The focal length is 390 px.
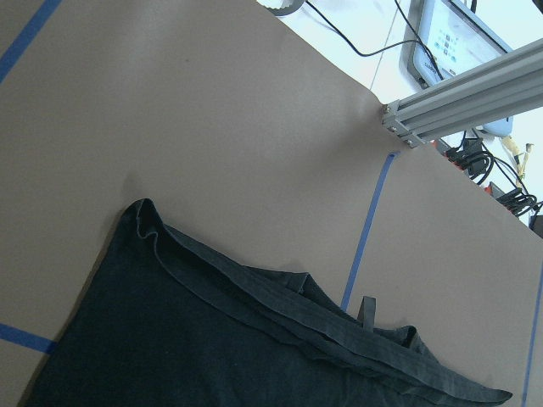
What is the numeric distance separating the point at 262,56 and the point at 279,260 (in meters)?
0.228

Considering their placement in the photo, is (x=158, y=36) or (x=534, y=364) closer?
(x=158, y=36)

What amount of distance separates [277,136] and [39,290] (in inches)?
10.66

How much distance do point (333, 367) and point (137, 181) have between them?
28.7 centimetres

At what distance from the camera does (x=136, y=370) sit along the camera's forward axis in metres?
0.333

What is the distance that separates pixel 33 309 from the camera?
30.6 cm

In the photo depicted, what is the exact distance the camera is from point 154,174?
36.7 centimetres

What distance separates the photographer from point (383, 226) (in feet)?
1.653

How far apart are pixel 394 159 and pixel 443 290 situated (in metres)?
0.194

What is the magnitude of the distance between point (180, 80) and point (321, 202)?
0.202 m

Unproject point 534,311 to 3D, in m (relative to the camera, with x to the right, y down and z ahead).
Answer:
(0.437, 0.177, 0.655)

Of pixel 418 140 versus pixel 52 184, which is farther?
pixel 418 140

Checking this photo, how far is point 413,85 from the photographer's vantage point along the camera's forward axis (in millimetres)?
728

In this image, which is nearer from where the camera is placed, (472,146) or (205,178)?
(205,178)

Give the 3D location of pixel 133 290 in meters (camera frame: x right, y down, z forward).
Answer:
(-0.119, 0.073, 0.341)

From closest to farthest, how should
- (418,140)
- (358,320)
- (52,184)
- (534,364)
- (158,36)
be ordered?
1. (52,184)
2. (158,36)
3. (358,320)
4. (418,140)
5. (534,364)

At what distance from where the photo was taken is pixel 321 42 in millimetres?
629

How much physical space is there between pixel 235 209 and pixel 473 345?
41.5 cm

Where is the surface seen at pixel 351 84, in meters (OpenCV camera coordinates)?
(0.102, -0.156, 0.505)

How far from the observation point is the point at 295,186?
1.457ft

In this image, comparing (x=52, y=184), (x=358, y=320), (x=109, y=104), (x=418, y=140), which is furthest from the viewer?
(x=418, y=140)

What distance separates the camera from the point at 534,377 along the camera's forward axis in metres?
0.634

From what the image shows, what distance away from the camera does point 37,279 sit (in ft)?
1.018
